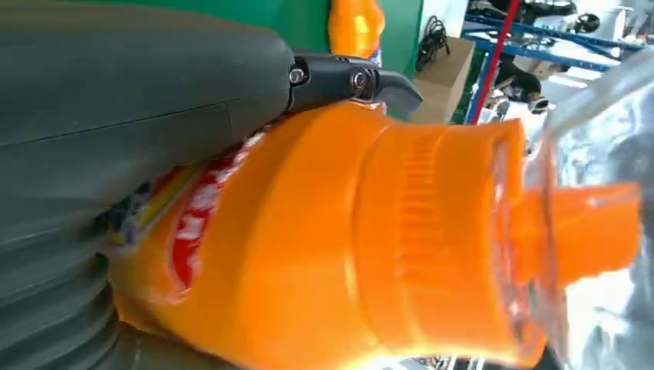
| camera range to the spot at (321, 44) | 444 millimetres |
